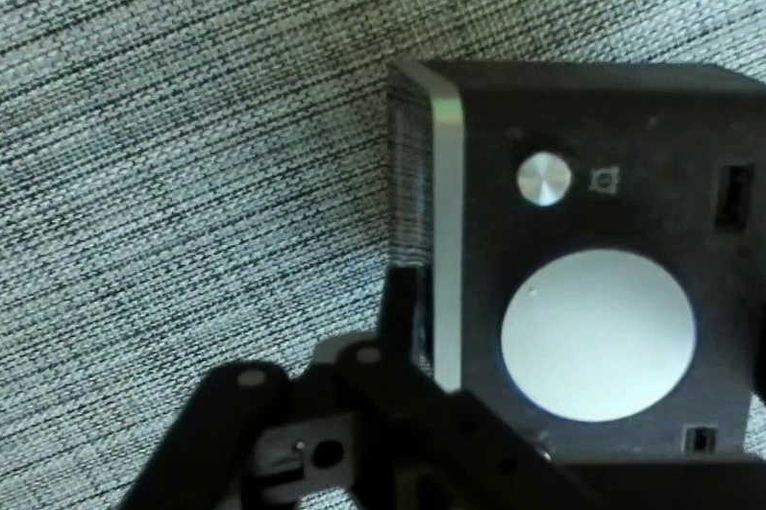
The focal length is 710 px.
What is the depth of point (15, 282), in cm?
21.9
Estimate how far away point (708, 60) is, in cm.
21.2
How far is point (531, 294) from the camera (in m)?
0.142
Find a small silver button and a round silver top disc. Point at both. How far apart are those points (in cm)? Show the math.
Small silver button: at (545, 176), depth ~ 13.7 cm
Round silver top disc: at (601, 325), depth ~ 14.4 cm
Offset across the image ~ 3.3 cm
Depth offset = 14.4 - 13.7 = 0.7 cm
Distance = sqrt(offset across the image**2 + depth offset**2) = sqrt(3.3**2 + 0.7**2) = 3.4 cm
